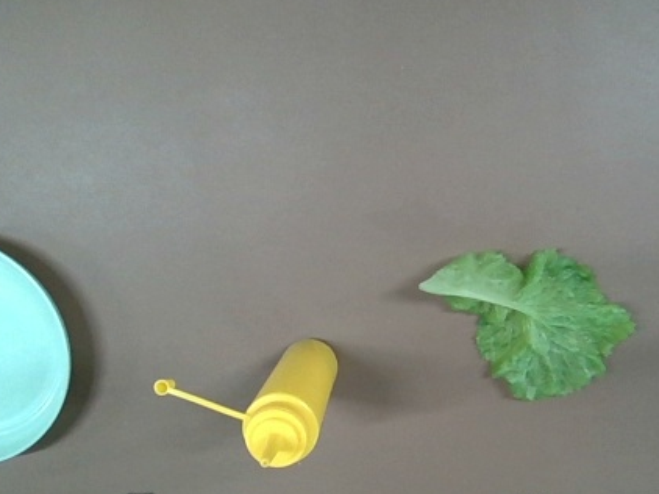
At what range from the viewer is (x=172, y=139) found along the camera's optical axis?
50.3cm

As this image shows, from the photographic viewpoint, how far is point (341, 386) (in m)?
0.51

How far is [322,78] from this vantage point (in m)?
0.48

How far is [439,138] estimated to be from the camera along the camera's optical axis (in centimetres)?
47.5

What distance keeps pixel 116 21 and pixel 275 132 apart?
5.92 inches

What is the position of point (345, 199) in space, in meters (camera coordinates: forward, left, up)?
(0.490, -0.014, 0.037)

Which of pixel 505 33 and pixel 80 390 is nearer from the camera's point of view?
pixel 505 33

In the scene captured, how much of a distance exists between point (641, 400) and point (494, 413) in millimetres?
123

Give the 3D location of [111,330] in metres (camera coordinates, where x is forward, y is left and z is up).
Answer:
(0.527, 0.185, -0.072)

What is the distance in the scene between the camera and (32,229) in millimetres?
526

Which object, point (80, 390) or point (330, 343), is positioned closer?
point (330, 343)

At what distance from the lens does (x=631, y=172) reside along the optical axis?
45.9cm

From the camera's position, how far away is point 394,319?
49.5 centimetres

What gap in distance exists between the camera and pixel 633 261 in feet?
1.53

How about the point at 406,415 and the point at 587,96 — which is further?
the point at 406,415

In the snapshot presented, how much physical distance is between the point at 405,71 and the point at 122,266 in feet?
0.92

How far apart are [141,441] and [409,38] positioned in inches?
16.01
